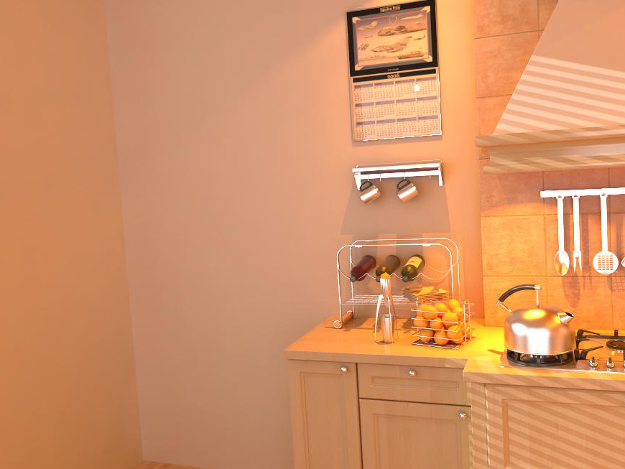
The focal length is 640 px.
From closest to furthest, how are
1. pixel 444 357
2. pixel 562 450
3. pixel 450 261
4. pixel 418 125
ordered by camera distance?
1. pixel 562 450
2. pixel 444 357
3. pixel 450 261
4. pixel 418 125

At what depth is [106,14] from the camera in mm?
3426

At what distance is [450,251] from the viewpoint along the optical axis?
8.75 ft

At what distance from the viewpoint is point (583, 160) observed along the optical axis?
2.07 m

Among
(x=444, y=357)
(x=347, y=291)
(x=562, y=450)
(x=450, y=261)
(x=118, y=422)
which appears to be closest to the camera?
(x=562, y=450)

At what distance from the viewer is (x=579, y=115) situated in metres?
2.11

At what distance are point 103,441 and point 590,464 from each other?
93.9 inches

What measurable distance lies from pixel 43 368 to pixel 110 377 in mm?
505

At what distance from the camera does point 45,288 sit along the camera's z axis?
9.80 feet

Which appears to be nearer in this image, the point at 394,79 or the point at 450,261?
the point at 450,261

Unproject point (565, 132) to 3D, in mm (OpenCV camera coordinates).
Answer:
(817, -329, 2057)

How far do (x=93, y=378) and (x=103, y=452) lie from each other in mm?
406

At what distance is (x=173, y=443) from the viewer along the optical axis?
11.8ft

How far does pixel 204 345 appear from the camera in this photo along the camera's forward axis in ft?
11.3

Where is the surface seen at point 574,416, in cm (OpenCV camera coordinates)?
(86, 60, 211)

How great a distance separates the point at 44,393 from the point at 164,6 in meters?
2.02

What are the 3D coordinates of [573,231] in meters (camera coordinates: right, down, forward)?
(1.06, -0.01, 2.60)

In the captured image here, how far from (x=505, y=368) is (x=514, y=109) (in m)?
0.89

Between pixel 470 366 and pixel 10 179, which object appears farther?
pixel 10 179

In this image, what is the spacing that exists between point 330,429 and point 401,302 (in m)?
0.74

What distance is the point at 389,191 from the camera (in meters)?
3.00

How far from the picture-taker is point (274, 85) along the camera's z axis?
3.14 metres

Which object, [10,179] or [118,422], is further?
[118,422]
